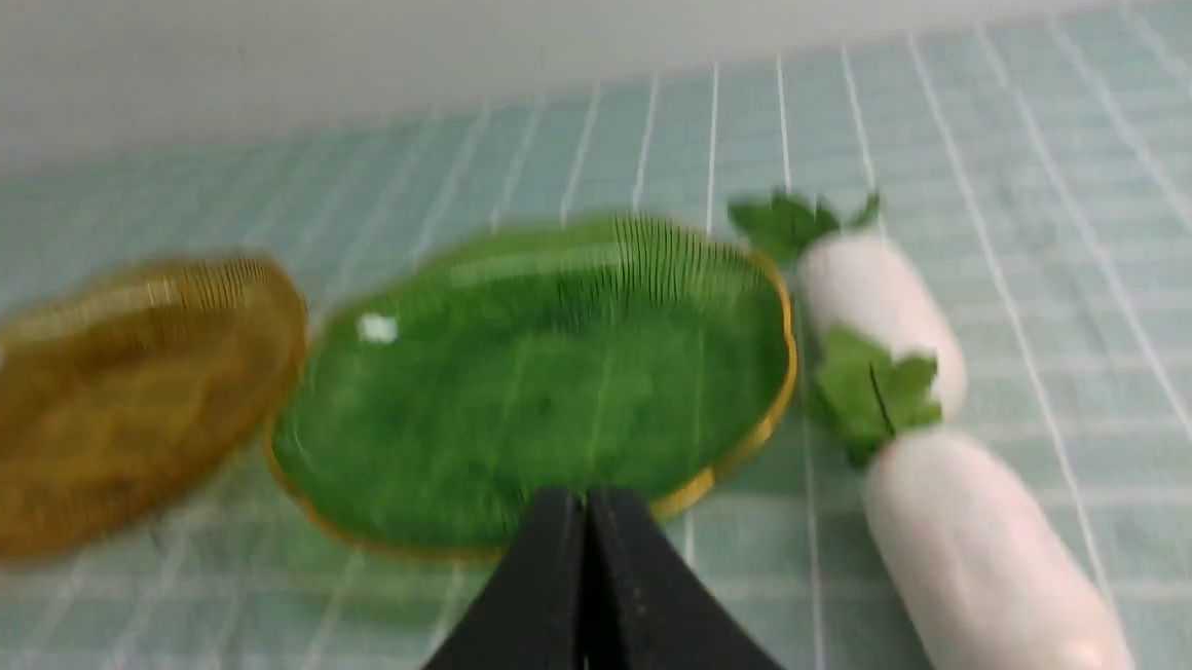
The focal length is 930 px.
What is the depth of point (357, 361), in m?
0.47
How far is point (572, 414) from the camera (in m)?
0.42
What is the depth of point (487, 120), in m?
0.68
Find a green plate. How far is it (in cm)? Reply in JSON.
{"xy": [572, 358], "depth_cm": 45.2}
